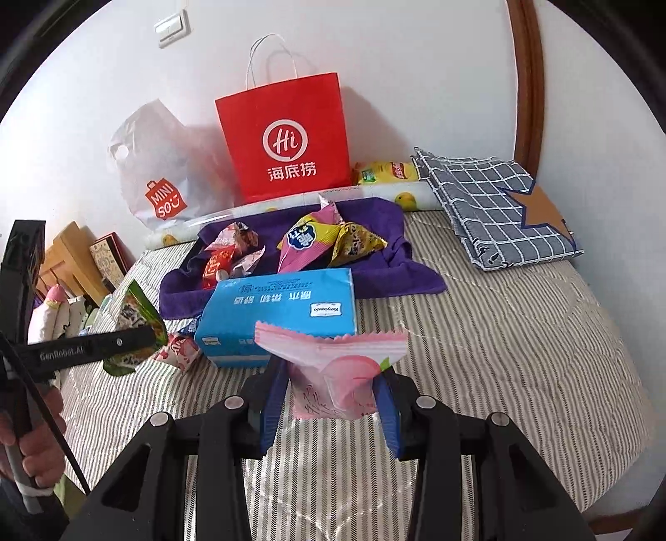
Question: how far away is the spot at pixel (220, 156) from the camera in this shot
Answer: 49.9 centimetres

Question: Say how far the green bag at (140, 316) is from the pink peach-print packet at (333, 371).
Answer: 18.6 centimetres

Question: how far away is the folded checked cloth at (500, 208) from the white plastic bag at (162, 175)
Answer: 64.5 centimetres

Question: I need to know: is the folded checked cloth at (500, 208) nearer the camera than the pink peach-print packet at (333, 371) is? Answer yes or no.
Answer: no

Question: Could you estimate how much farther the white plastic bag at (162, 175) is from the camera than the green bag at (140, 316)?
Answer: 22.3 centimetres

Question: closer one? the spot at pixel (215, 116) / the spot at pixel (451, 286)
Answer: the spot at pixel (451, 286)

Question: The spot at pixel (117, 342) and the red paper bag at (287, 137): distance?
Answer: 42.1 centimetres

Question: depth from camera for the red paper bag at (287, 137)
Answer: 40.5 centimetres

